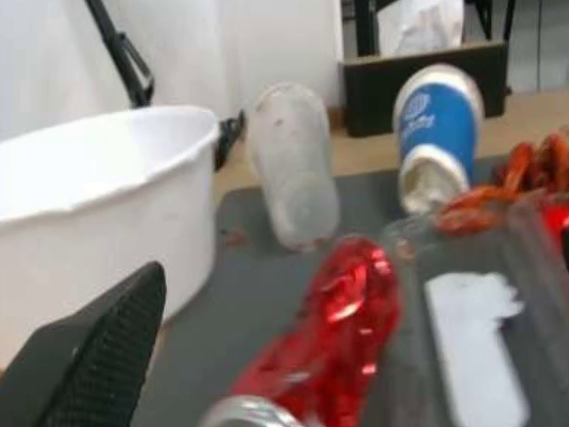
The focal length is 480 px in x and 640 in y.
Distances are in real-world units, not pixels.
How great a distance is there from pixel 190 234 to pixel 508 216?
0.24 meters

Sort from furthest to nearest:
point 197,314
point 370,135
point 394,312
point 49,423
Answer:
1. point 370,135
2. point 197,314
3. point 394,312
4. point 49,423

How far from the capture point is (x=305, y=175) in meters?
0.41

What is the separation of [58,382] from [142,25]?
742 millimetres

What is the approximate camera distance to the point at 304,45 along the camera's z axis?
28.38 inches

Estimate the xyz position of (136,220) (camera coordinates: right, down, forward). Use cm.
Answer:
(-9.7, 0.4, 32.0)

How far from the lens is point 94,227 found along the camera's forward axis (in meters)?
0.30

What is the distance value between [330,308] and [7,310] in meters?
0.22

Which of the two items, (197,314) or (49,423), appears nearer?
(49,423)

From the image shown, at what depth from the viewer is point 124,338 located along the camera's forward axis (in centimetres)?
10.0

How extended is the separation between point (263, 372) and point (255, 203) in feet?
1.02

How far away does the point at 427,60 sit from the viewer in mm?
630

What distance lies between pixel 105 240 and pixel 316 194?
0.17 metres

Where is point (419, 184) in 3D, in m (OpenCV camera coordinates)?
(0.119, -0.019, 0.414)

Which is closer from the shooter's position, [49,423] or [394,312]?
[49,423]

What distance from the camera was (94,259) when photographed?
12.44 inches

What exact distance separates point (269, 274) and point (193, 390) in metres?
0.12

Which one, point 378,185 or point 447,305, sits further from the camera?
point 378,185

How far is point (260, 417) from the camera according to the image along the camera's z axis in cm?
18.8

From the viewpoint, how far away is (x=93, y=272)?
1.047 ft

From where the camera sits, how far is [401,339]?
0.30 metres

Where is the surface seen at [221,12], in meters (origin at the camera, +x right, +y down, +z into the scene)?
(-0.095, -0.231, 0.740)

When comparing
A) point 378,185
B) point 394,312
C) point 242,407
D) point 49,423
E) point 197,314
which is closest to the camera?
point 49,423
